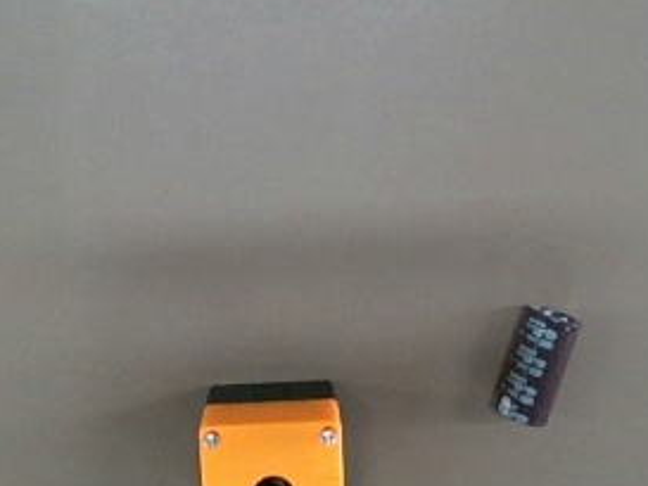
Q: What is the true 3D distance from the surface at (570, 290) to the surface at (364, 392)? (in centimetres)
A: 13.1 cm.
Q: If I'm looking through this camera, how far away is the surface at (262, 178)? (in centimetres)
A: 50.1 cm.
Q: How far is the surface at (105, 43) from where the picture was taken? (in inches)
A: 19.0 in.
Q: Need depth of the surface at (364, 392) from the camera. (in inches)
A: 20.8 in.
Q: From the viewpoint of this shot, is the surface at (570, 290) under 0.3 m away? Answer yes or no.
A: No.
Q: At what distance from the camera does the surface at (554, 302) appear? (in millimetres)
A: 524 mm.
